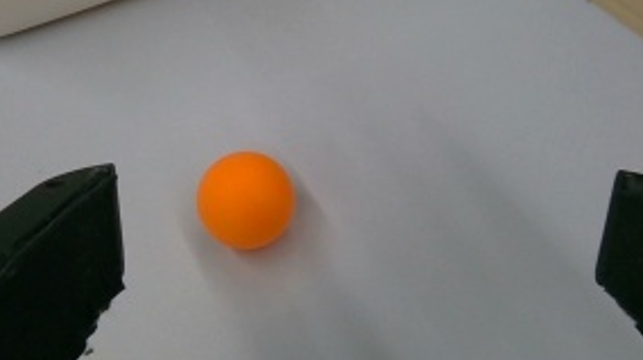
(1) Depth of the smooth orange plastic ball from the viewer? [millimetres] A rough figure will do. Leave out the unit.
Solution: 187
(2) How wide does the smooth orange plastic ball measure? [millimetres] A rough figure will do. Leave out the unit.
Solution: 39
